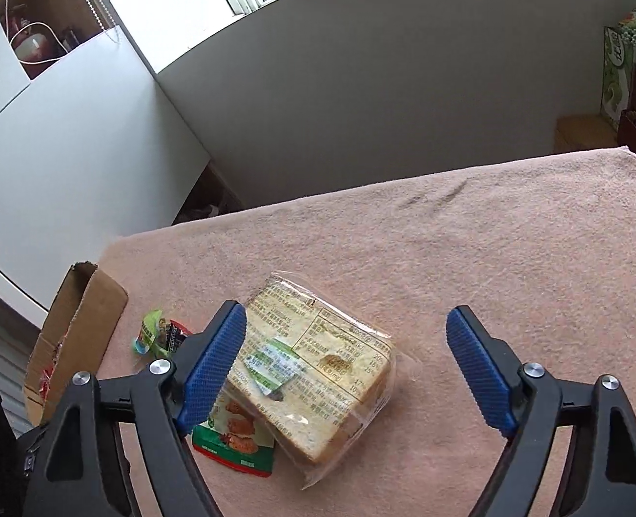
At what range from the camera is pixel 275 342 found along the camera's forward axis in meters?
0.168

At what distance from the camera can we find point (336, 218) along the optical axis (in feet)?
0.862

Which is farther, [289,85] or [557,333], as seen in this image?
[289,85]

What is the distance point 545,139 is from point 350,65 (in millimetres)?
518

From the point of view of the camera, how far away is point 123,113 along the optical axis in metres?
0.553

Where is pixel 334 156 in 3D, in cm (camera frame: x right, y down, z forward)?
(4.0, -26.3, 74.8)

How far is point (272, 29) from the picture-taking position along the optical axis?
19.33 inches

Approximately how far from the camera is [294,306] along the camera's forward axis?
177 millimetres

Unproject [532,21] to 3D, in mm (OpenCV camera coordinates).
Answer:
(420, -460, 334)

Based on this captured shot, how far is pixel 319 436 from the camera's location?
128mm

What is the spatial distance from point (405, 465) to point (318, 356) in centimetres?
8.1

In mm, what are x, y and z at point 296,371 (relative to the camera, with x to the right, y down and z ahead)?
(-12, 60, 152)

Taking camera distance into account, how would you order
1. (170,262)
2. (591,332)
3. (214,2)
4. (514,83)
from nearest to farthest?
1. (591,332)
2. (170,262)
3. (514,83)
4. (214,2)

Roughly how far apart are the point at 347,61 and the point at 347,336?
58.9cm

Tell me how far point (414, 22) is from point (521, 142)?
1.303 ft

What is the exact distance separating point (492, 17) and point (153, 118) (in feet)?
2.712

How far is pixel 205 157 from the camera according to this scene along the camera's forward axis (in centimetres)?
82.0

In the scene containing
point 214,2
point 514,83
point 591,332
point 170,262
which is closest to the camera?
point 591,332

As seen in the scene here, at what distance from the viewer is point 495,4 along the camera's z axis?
337 mm

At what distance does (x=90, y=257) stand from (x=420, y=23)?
2.677 feet

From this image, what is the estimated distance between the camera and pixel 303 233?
0.890 ft

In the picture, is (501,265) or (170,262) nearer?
(501,265)

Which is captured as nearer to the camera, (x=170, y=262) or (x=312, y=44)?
(x=170, y=262)
